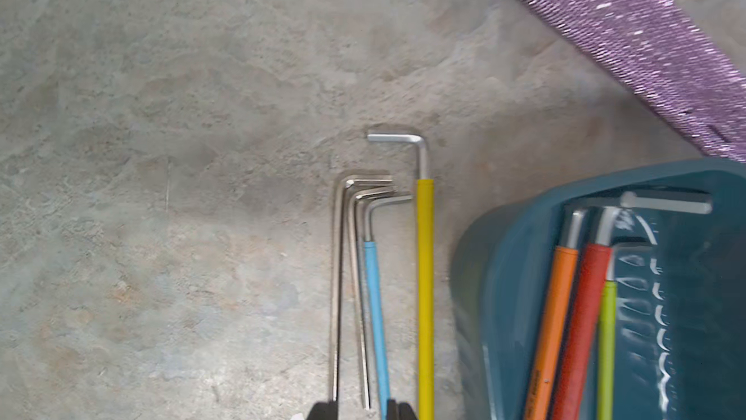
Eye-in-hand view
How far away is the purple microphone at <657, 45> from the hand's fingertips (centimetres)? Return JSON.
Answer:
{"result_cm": 22.9}
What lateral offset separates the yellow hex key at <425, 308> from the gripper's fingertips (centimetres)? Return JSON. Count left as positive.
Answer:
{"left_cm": -3.1}
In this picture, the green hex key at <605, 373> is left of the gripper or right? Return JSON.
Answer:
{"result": "right"}
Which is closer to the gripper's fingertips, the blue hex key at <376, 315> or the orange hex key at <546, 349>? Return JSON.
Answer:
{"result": "blue hex key"}
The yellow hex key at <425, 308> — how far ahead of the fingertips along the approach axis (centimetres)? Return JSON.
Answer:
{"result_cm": 9.8}
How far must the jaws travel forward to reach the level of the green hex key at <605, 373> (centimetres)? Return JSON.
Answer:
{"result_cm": 9.8}
